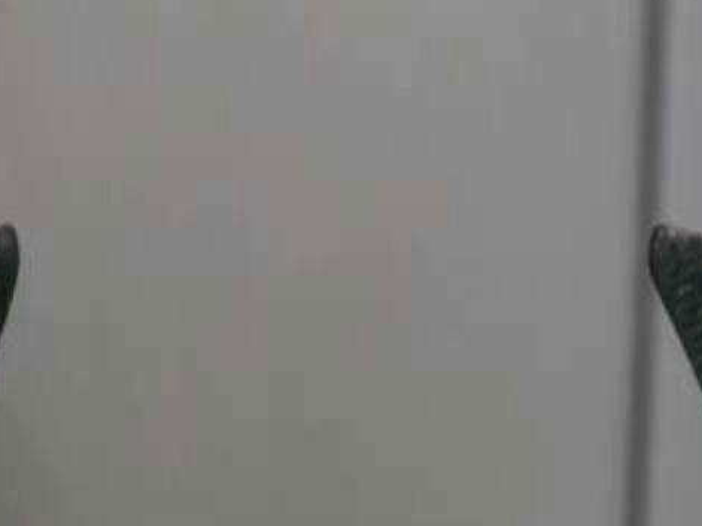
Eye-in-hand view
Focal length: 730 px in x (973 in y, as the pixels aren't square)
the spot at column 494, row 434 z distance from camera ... 17.1 inches
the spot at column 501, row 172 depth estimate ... 16.5 inches
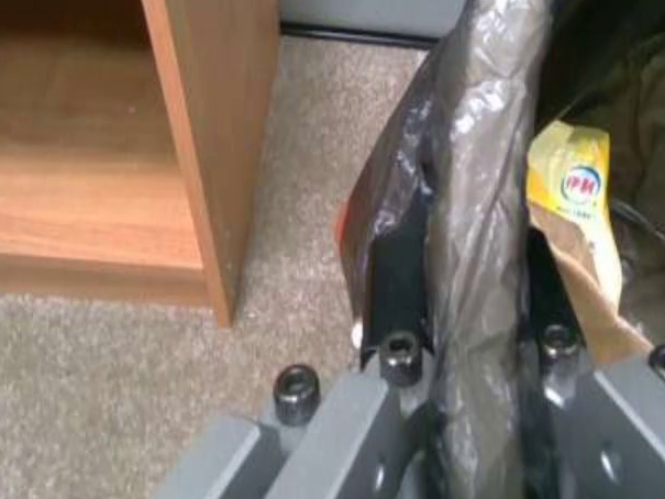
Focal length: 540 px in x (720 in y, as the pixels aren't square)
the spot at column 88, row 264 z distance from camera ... 16.2 inches
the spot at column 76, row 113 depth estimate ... 18.3 inches
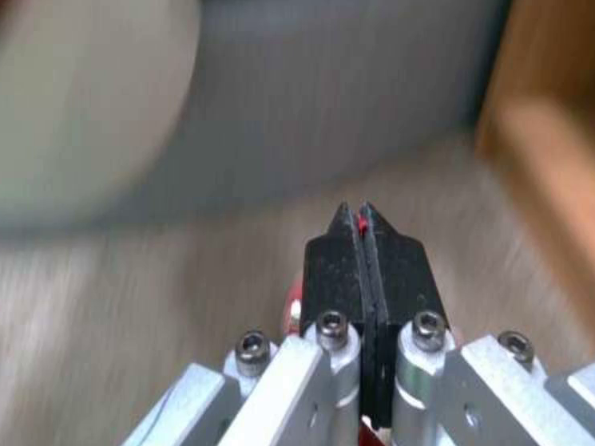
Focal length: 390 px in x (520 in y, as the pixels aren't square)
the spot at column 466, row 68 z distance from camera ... 17.7 inches
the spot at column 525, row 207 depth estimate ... 14.7 inches
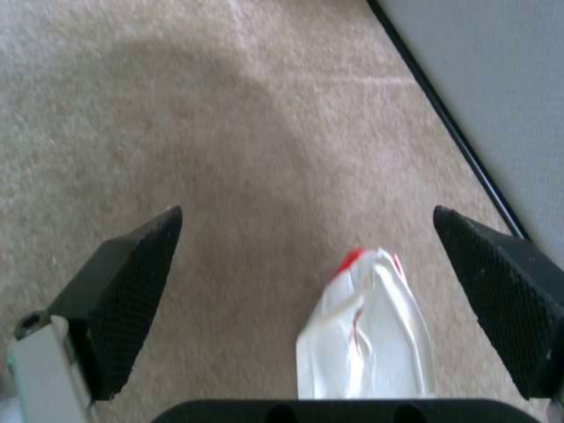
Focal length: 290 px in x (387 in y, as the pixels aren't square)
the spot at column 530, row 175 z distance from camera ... 11.4 inches
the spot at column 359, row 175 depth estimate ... 11.5 inches
